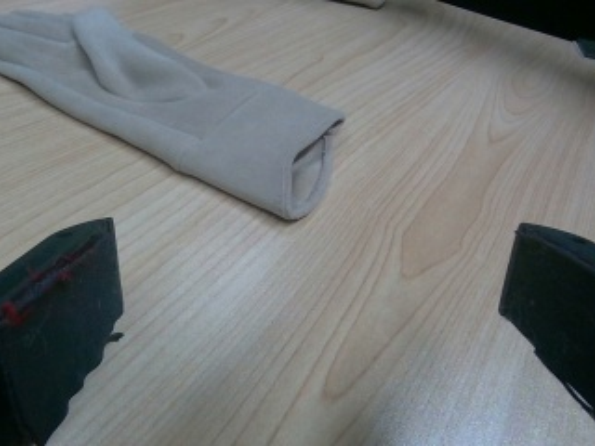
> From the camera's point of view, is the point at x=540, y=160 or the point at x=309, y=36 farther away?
The point at x=309, y=36
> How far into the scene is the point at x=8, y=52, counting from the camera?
Roughly 22.7 centimetres
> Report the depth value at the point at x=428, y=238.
Roughly 17.6 centimetres
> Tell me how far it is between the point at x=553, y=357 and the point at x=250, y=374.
Roughly 7.9 centimetres
